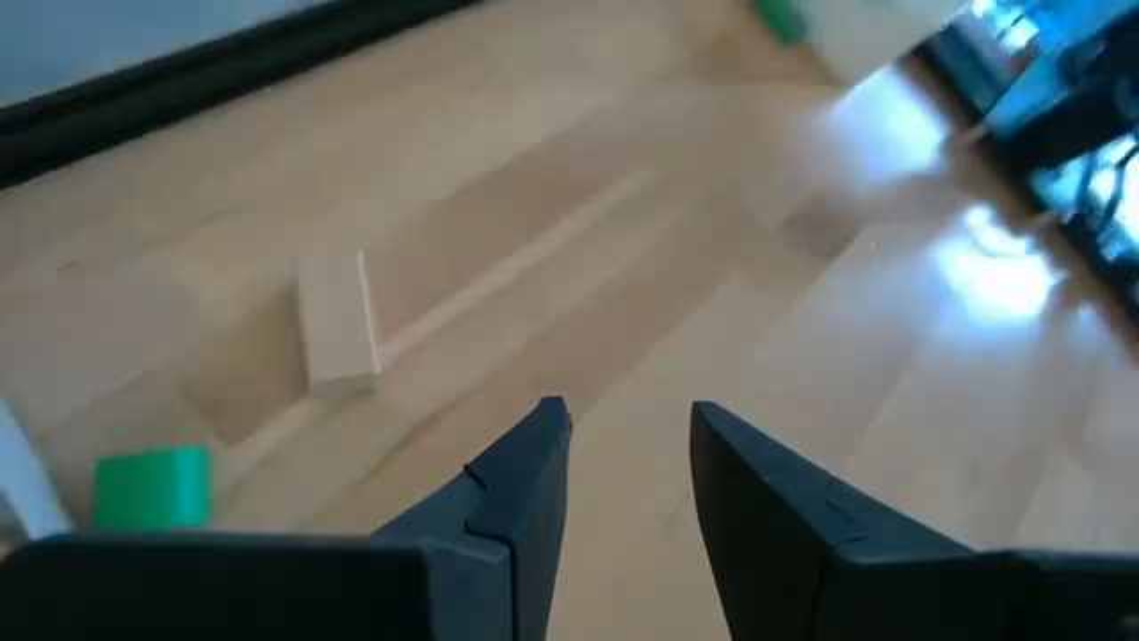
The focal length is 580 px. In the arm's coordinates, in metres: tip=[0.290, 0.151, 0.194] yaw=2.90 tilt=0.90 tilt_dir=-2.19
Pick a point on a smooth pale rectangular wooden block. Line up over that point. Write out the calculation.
Smooth pale rectangular wooden block: at (339, 317)
Going straight down, the gripper lands at: (423, 537)
Offset right in the image ≈ -0.054 m
Offset up in the image ≈ 0.087 m
Image right, in the arm's axes = (cos(yaw), sin(yaw)) = (cos(2.90), sin(2.90)) = (-0.971, 0.239)
Image up, in the arm's axes = (-sin(yaw), cos(yaw)) = (-0.239, -0.971)
Move = offset right × image right + offset up × image up = -0.054 × (-0.971, 0.239) + 0.087 × (-0.239, -0.971) = (0.032, -0.097) m
New position = tip + move = (0.290, 0.151) + (0.032, -0.097) = (0.322, 0.054) m
Distance to move = √(0.032² + (-0.097)²) = 0.102 m
Lined up already (within 0.02 m)? 0.102 ≥ 0.02, so no
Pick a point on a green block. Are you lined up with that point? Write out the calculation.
Green block: at (152, 483)
Going straight down, the gripper lands at: (423, 537)
Offset right in the image ≈ -0.108 m
Offset up in the image ≈ 0.012 m
Image right, in the arm's axes = (cos(yaw), sin(yaw)) = (cos(2.90), sin(2.90)) = (-0.971, 0.239)
Image up, in the arm's axes = (-sin(yaw), cos(yaw)) = (-0.239, -0.971)
Move = offset right × image right + offset up × image up = -0.108 × (-0.971, 0.239) + 0.012 × (-0.239, -0.971) = (0.102, -0.037) m
New position = tip + move = (0.290, 0.151) + (0.102, -0.037) = (0.392, 0.114) m
Distance to move = √(0.102² + (-0.037)²) = 0.109 m
Lined up (within 0.02 m)? 0.109 ≥ 0.02, so no
